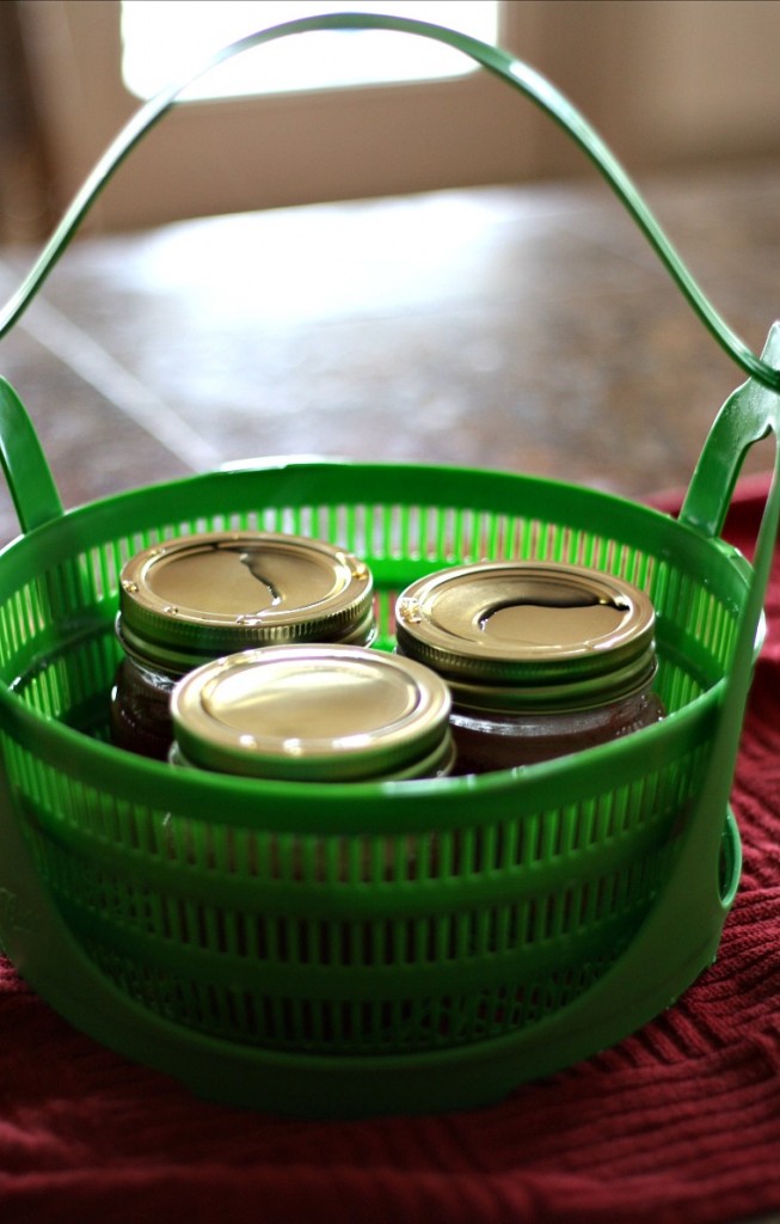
Prompt: Give the 3D distance separating the spot at (189, 1013) and the glass jar located at (313, 715).
Response: Close to 3.3 inches.

Prompt: From this vantage point, how far off is the spot at (241, 701)?
Response: Maybe 20.8 inches.

Prompt: Work out how far the spot at (757, 825) is from the spot at (241, 701).
Response: ~8.0 inches

Prompt: Which lies at the greater depth: the glass jar located at (313, 715) or the spot at (757, 825)?
Response: The spot at (757, 825).

Prompt: Check: the spot at (54, 894) nearer than 30 inches to camera? Write 1 for yes and 0 for no.
Response: 1

Prompt: If I'm looking through this camera, how far away is the spot at (189, 1013)?
Response: Close to 20.8 inches.

